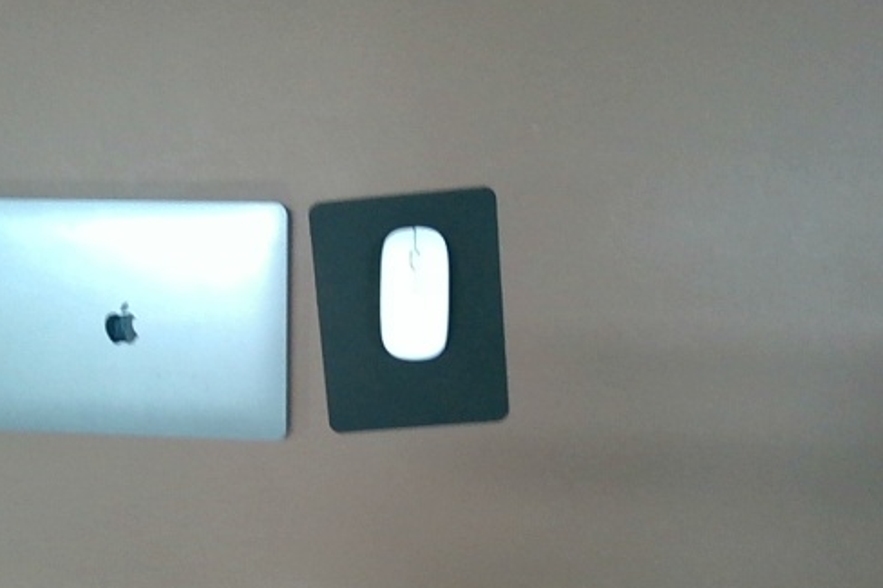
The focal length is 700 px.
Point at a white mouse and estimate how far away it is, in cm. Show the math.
Position in the image: (415, 256)
Endpoints: (415, 227), (415, 360)
Size in pixels = 360 − 227 = 133 px
Physical size ≈ 11.7 cm
Distance = focal length × physical size ÷ size in pixels = 700 × 11.7 ÷ 133 = 61.6 cm
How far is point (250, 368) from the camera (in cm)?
63.5
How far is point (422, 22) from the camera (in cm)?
59.1
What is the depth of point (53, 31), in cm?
60.6
